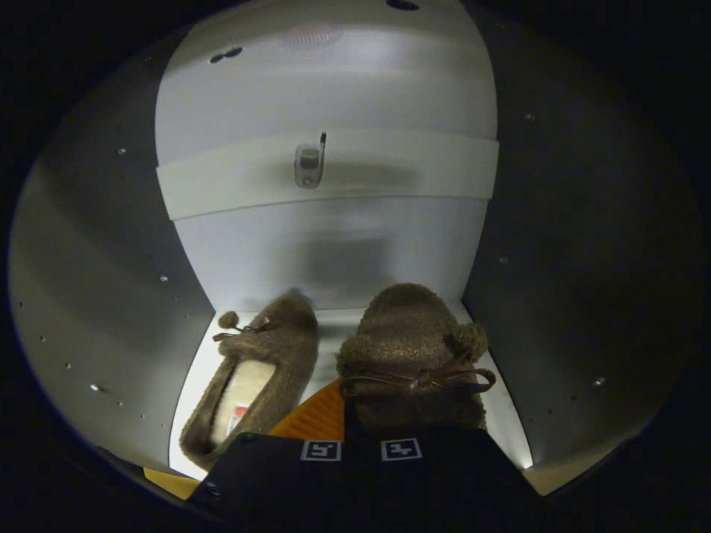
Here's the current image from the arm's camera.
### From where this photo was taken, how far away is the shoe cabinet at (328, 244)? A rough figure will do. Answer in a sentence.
I'd say 243 millimeters.

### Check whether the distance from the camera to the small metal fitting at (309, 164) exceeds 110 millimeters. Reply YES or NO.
YES

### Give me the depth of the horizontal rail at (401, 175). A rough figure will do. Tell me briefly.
Maybe 200 millimeters.

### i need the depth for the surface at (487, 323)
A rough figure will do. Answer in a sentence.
It's 230 millimeters away.

